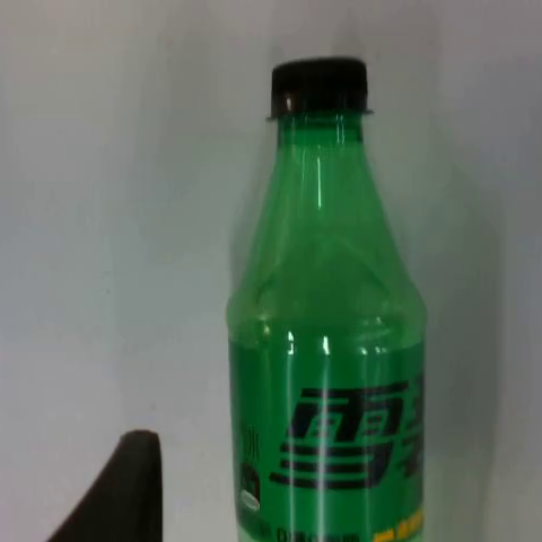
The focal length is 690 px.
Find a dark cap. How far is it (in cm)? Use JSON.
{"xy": [313, 85], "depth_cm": 20.6}
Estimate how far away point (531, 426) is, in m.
0.24
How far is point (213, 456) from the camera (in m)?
0.26
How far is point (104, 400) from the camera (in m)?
0.27
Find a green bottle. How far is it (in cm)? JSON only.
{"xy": [325, 309], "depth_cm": 19.6}
